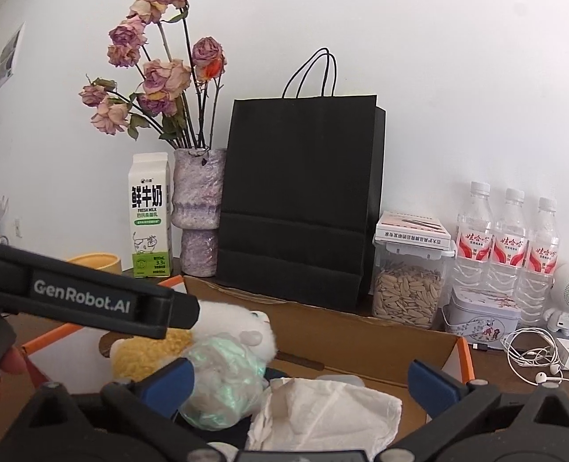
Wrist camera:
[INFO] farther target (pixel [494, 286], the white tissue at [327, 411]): pixel [494, 286]
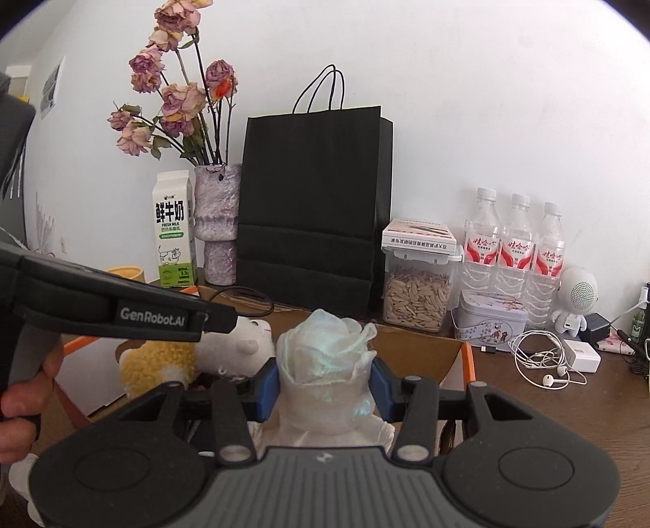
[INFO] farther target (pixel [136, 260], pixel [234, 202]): pixel [136, 260]
